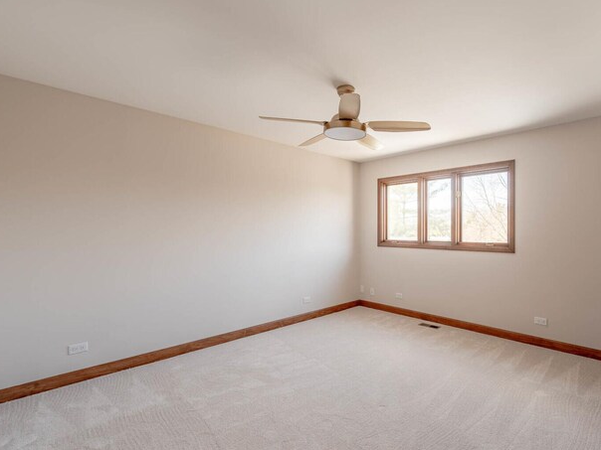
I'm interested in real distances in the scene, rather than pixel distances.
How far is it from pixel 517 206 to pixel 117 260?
461 cm

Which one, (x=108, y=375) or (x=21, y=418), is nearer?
(x=21, y=418)

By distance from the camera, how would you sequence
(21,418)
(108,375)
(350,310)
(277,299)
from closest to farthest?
(21,418) < (108,375) < (277,299) < (350,310)

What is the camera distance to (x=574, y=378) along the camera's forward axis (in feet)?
9.23

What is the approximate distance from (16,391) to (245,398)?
1841mm

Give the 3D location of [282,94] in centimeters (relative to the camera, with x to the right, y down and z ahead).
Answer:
(-17, -118, 286)

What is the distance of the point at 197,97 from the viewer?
299 cm

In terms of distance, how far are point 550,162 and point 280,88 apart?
3253mm

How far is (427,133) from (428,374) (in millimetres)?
2802

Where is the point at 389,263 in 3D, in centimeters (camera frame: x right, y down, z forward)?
(150, 65, 523)

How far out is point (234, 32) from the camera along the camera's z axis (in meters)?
2.00

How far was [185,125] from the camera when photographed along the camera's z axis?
357 centimetres

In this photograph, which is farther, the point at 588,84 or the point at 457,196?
the point at 457,196

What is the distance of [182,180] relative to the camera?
3.54 metres

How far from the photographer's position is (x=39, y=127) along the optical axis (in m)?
2.71

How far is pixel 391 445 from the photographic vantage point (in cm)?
198

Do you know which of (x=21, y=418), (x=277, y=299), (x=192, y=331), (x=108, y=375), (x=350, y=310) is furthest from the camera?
(x=350, y=310)

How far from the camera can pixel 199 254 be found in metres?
3.68

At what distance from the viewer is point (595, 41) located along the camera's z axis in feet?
6.56

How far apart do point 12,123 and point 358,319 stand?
14.8 feet

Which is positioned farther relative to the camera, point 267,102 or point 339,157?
point 339,157

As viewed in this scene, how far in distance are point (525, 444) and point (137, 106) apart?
13.9 feet

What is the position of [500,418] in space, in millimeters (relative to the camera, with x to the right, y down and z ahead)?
(1465, 1418, 2240)
